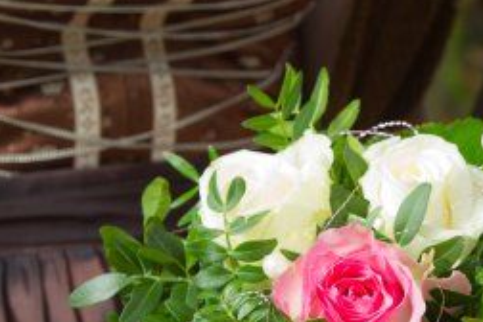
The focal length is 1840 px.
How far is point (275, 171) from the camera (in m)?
0.735
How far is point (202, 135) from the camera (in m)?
1.021
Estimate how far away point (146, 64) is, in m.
0.995
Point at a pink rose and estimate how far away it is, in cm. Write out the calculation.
Position in the image: (359, 294)
Endpoints: (278, 280), (466, 292)
Size in pixels = √((466 − 278)² + (292 − 280)²) = 188 px
Real size ≈ 7.2 cm
Depth = focal length × real size ÷ size in pixels = 1840 × 7.2 ÷ 188 = 70.5 cm
